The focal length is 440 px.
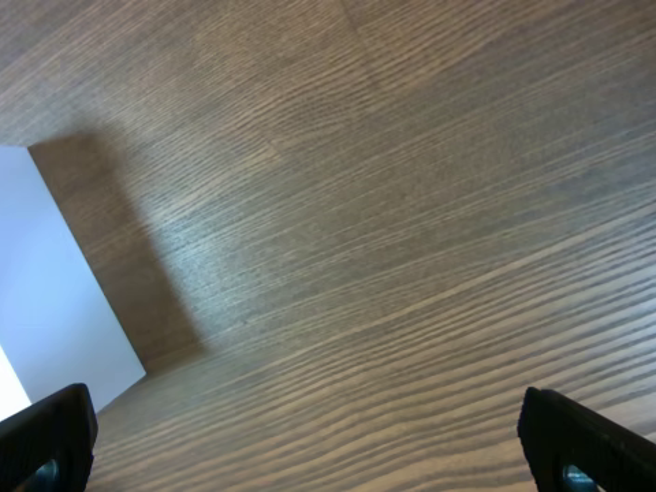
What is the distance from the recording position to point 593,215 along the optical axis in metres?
0.257

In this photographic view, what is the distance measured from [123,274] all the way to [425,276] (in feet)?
0.696

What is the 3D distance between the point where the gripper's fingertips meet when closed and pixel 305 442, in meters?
0.241

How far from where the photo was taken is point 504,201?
264 millimetres

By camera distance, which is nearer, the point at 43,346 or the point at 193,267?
the point at 43,346

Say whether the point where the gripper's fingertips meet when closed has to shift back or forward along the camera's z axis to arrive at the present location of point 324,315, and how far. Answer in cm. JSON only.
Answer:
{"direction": "forward", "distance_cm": 20.0}

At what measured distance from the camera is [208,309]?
0.309m

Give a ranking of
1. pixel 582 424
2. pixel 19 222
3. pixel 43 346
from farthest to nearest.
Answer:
pixel 19 222 → pixel 43 346 → pixel 582 424

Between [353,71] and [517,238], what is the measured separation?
14.0 centimetres

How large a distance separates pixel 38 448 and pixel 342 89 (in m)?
0.243

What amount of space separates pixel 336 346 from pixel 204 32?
22.2cm

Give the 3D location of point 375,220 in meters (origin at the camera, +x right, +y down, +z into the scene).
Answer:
(0.029, -0.016, 0.279)

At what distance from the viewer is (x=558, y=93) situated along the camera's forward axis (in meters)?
0.250

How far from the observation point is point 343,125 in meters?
0.273

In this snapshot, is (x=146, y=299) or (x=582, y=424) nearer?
(x=582, y=424)

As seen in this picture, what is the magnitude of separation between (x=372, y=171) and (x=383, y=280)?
6.9 cm

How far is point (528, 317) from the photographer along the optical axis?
0.272 meters

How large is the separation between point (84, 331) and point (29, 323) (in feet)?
0.122

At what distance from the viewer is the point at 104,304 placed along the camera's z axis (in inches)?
12.37

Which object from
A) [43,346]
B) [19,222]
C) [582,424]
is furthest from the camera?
[19,222]

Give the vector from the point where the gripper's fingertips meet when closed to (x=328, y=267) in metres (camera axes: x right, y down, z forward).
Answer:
(0.003, -0.021, 0.194)

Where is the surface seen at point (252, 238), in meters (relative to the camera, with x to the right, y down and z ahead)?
(-0.051, -0.005, 0.296)

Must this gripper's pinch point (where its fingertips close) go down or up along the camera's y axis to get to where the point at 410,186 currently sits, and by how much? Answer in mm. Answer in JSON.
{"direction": "up", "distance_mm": 71}

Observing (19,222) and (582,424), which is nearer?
(582,424)

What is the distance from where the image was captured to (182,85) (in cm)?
28.8

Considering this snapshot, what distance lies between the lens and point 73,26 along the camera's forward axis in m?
0.295

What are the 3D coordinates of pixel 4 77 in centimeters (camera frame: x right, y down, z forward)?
(-23.3, -12.1, 31.0)
